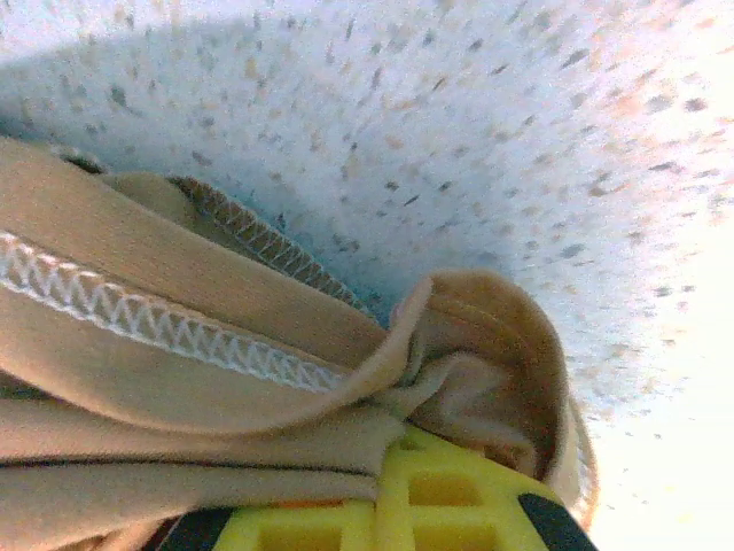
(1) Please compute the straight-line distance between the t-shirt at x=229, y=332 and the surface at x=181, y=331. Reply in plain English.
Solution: 0.7 cm or so.
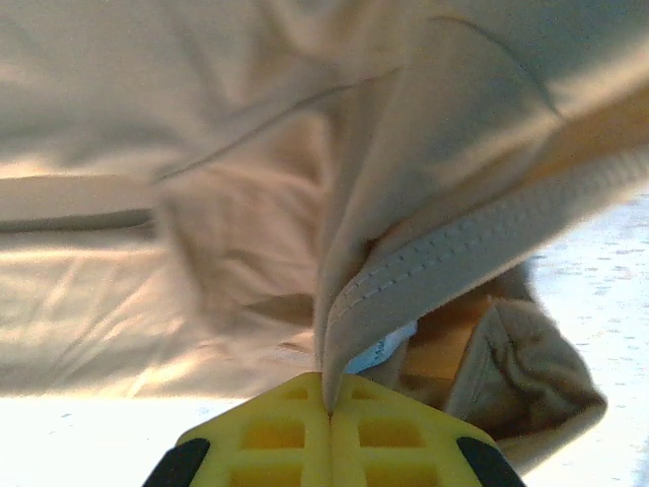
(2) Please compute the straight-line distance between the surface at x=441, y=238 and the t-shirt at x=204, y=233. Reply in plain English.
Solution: 10.6 cm or so.
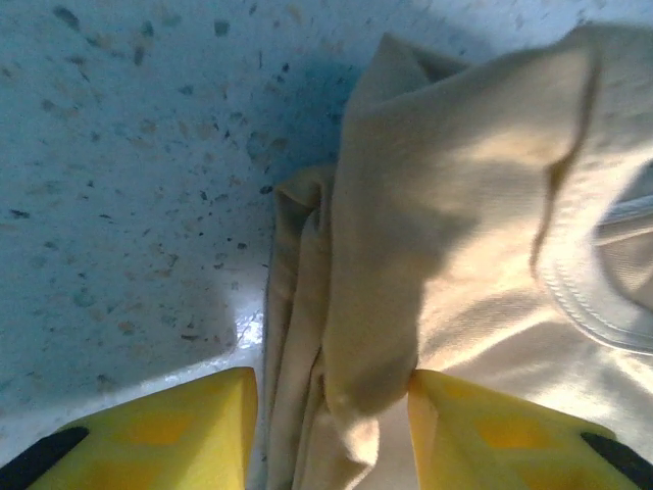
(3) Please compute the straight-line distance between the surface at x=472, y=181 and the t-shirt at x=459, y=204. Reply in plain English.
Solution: 0.5 cm or so.
